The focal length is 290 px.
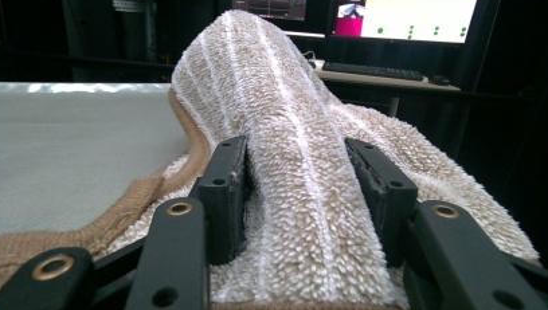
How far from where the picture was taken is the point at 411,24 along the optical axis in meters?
1.300

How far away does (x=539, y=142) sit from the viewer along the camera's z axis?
92.7 centimetres

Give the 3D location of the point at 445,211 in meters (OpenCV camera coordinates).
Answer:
(0.042, 0.014, 0.071)

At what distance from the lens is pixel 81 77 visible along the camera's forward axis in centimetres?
127.3

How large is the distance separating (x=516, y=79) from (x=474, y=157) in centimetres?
29.8

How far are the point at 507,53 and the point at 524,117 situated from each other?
24.0 centimetres

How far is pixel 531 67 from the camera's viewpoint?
39.15 inches

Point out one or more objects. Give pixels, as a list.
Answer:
- towel (302, 187)

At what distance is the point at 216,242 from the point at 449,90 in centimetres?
117.3

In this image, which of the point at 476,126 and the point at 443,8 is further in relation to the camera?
the point at 443,8

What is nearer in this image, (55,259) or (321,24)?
(55,259)

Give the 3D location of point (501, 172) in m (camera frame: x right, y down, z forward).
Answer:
(0.807, 0.062, 1.036)

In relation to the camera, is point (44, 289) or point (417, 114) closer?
point (44, 289)

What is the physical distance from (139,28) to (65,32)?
25.64 inches

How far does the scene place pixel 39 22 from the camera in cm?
118.0

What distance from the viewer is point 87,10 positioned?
4.122ft

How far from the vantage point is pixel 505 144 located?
1.027 meters

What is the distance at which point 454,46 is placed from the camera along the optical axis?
1.277m
